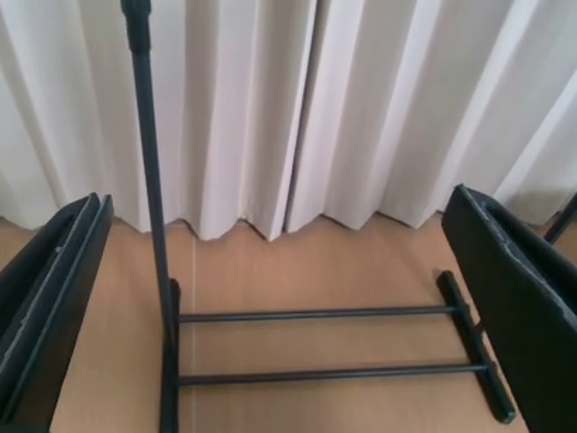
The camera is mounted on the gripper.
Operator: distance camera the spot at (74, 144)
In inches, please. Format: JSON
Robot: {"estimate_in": 44.4}
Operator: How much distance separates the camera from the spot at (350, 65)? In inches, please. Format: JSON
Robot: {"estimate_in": 43.2}
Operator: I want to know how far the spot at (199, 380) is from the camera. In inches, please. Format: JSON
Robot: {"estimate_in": 41.3}
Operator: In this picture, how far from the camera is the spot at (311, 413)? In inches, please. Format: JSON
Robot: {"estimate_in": 40.9}
